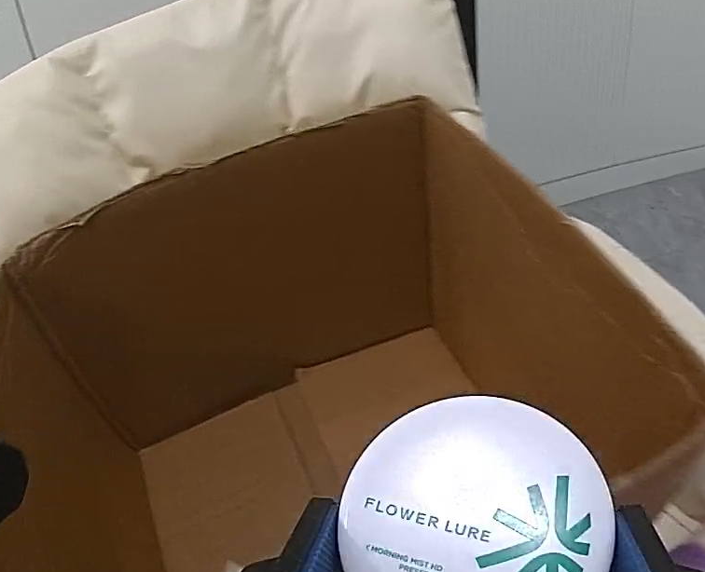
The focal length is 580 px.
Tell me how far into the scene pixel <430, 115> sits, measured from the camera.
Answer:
35.2 centimeters
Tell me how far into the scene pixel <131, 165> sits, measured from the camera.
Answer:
49.1 centimeters
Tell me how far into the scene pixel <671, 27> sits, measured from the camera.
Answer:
106.1 centimeters
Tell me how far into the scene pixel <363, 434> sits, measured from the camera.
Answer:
42.4 centimeters
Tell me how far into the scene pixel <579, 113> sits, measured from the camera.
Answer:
115.4 centimeters
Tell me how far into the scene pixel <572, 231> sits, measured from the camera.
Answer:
24.6 centimeters
